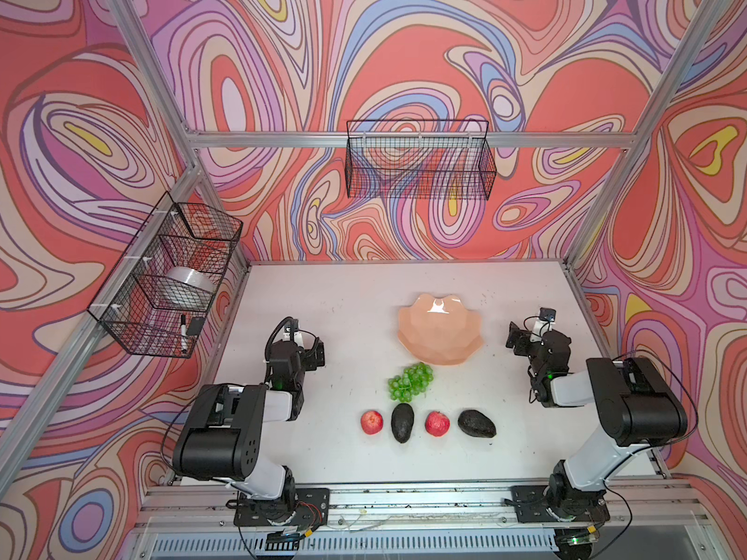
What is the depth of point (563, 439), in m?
0.86
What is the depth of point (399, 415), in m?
0.83
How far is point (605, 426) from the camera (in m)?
0.52
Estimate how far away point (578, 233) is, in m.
1.21
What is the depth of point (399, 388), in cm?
89.1
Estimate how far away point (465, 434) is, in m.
0.84
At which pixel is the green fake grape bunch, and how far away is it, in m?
(415, 379), 0.891 m
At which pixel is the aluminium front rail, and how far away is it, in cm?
(349, 507), 75.9 cm
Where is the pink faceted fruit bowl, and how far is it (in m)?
(441, 331), 1.040 m
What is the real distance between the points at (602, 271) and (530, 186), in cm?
36.9
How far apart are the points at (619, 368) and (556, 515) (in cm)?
38.0
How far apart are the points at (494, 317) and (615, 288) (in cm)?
36.3
